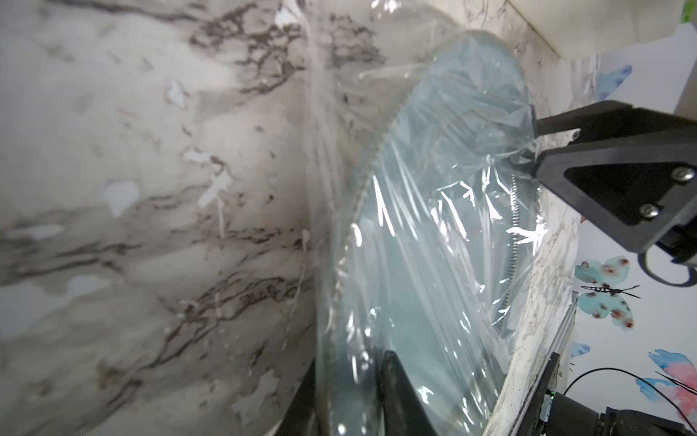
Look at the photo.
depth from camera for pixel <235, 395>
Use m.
0.077 m
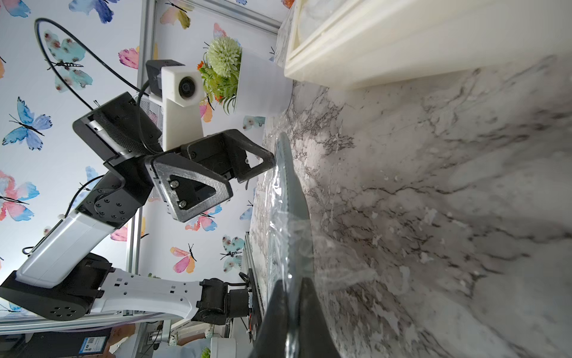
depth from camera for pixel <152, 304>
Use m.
0.413 m
